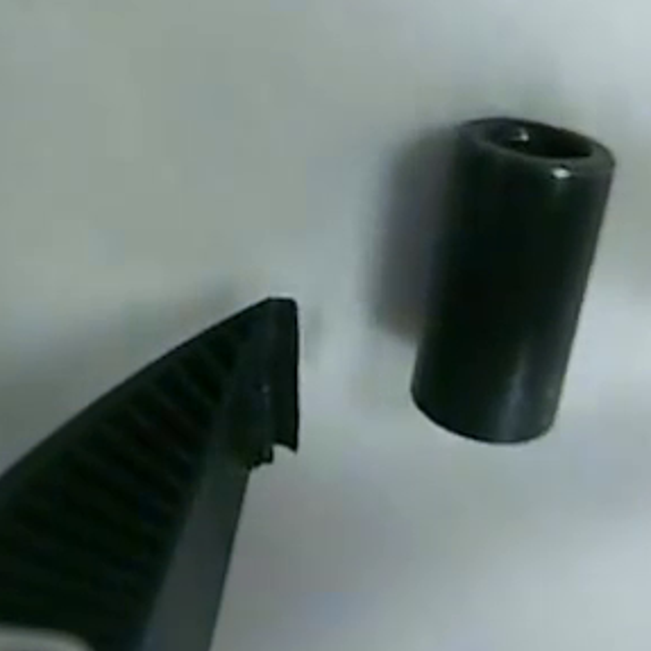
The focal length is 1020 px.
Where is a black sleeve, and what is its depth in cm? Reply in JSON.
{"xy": [513, 282], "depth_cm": 10.6}
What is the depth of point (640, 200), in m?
0.120
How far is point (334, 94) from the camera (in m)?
0.117
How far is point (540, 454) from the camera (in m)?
0.132
